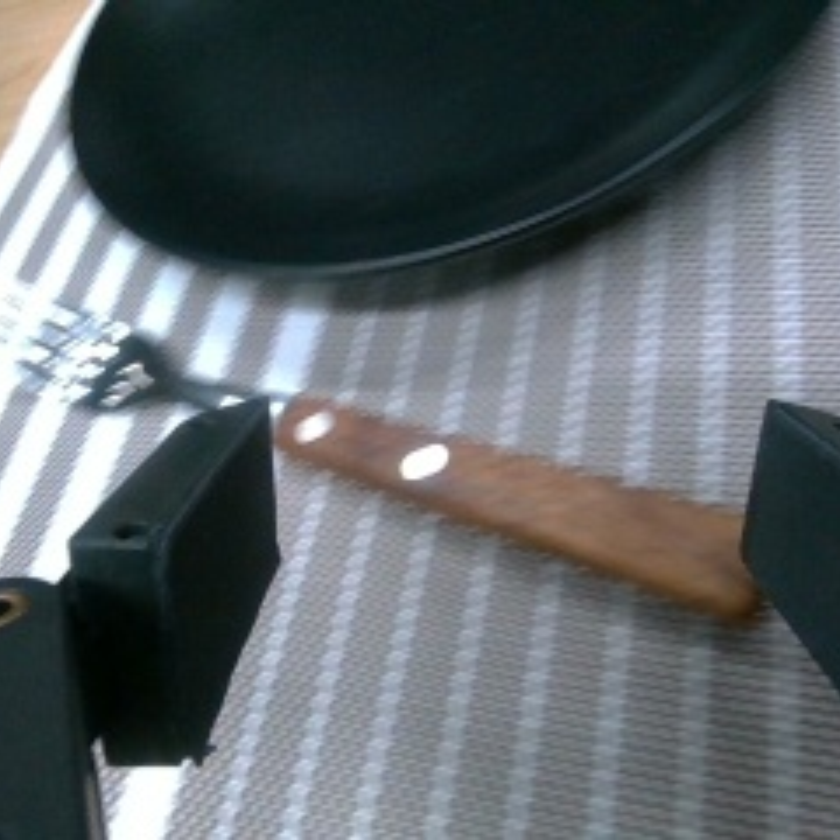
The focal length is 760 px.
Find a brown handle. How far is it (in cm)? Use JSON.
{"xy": [642, 533], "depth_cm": 12.3}
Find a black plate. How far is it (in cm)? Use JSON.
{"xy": [337, 134], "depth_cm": 20.1}
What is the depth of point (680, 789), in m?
0.114
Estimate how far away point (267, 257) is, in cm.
16.1
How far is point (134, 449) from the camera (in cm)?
18.2
